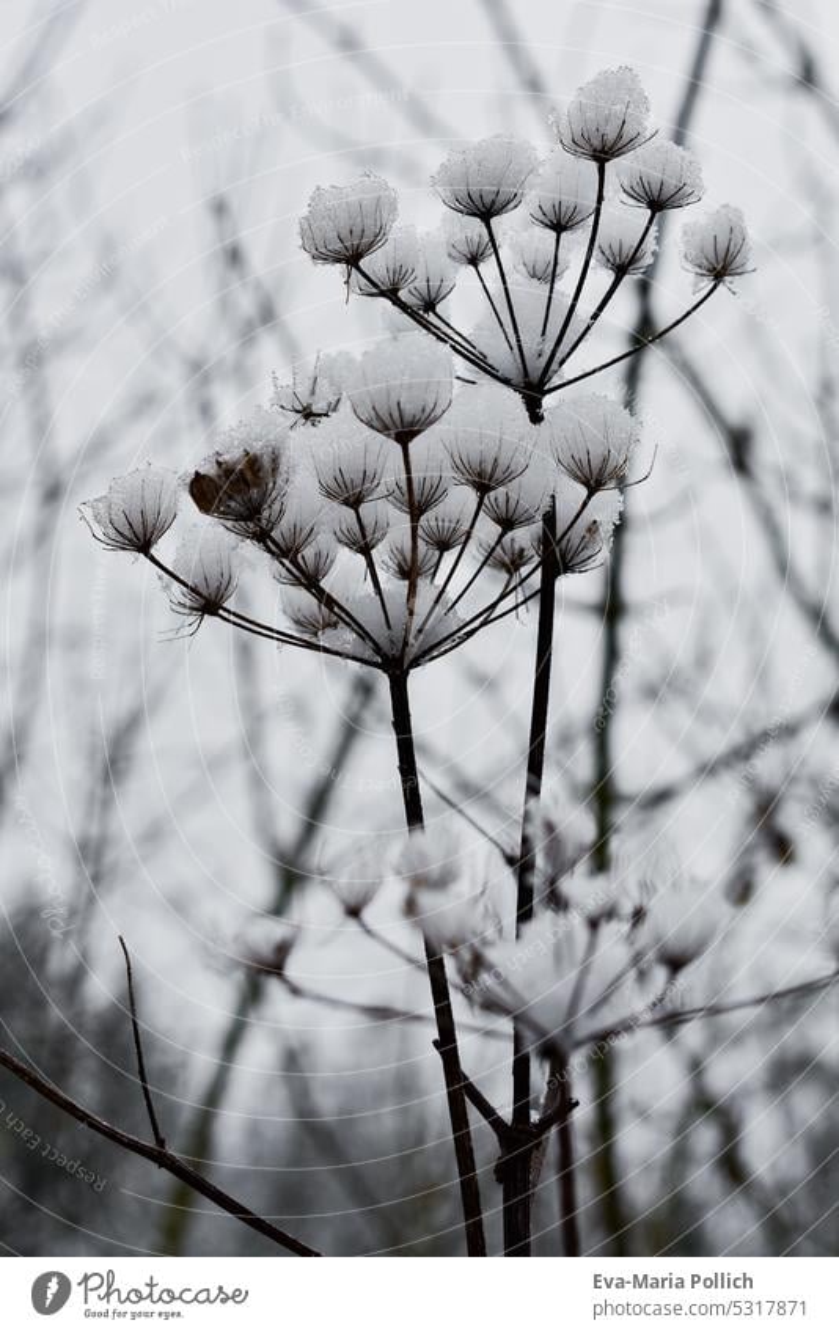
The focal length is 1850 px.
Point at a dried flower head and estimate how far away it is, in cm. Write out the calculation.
Pixel: (245, 476)
Edge pixels: (228, 527), (264, 409)
Size in the image = sqrt((264 - 228)^2 + (527 - 409)^2) = 123 px
Physical size: about 2.6 cm
Depth = focal length * physical size / size in the image = 1850 * 2.6 / 123 = 39.1 cm
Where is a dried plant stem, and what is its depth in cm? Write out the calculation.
Pixel: (522, 905)
Edge pixels: (516, 1251), (553, 509)
Size in the image = sqrt((553 - 516)^2 + (1251 - 509)^2) = 743 px
Physical size: about 16.0 cm
Depth = focal length * physical size / size in the image = 1850 * 16.0 / 743 = 39.8 cm
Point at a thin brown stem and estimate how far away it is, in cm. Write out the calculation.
Pixel: (437, 982)
Edge pixels: (395, 676), (479, 1251)
Size in the image = sqrt((479 - 395)^2 + (1251 - 676)^2) = 581 px
Physical size: about 12.5 cm
Depth = focal length * physical size / size in the image = 1850 * 12.5 / 581 = 39.8 cm
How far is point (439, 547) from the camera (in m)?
0.423
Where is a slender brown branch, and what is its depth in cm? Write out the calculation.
Pixel: (140, 1051)
Edge pixels: (121, 937), (159, 1147)
Size in the image = sqrt((159 - 121)^2 + (1147 - 937)^2) = 213 px
Physical size: about 4.7 cm
Depth = focal length * physical size / size in the image = 1850 * 4.7 / 213 = 40.8 cm
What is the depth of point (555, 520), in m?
0.421
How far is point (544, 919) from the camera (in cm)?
39.7
